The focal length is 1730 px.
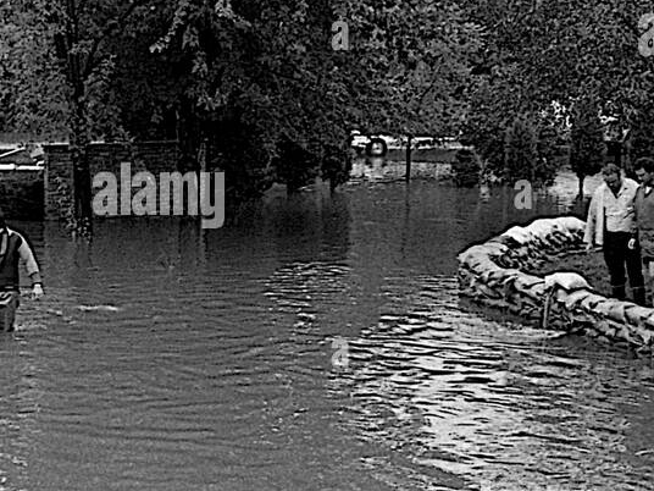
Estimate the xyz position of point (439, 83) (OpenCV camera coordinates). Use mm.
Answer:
(2598, -3749, 40616)

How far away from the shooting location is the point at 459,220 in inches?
1384

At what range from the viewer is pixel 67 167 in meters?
31.2

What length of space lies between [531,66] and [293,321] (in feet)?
40.6

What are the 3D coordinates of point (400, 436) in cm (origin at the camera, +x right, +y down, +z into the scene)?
(60, 156, 1423)

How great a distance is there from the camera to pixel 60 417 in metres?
14.6

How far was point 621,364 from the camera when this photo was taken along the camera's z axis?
18.0 metres

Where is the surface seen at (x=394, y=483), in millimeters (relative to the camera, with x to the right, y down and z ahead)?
(485, 1716, 12615)

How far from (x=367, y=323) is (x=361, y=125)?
1383 centimetres

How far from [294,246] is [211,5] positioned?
4256mm

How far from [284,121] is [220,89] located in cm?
163

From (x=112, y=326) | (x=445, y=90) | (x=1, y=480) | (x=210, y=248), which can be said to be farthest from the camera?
(x=445, y=90)

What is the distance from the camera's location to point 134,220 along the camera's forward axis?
1258 inches

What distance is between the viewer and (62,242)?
2879 cm

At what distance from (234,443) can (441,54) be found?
67.3 ft

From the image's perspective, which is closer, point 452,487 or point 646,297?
point 452,487

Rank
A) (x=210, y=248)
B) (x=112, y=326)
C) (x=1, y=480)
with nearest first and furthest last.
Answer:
(x=1, y=480) < (x=112, y=326) < (x=210, y=248)

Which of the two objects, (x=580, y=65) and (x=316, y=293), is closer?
(x=316, y=293)

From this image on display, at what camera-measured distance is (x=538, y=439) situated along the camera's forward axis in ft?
46.9

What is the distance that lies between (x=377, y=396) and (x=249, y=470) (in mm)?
3310

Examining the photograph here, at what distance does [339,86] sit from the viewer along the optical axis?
31.7 metres

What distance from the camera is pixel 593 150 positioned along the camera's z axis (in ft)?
118

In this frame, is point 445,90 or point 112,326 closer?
point 112,326
